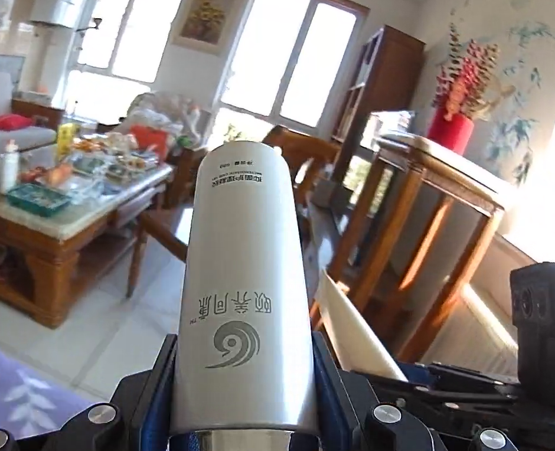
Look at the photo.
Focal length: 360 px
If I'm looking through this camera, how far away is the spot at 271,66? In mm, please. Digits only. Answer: 3322
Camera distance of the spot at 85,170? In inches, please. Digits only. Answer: 54.8
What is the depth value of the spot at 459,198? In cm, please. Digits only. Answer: 95.4
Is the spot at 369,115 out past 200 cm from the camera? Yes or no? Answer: yes
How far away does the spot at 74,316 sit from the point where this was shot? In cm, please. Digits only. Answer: 131.5
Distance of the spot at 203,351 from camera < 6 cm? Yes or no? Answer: no
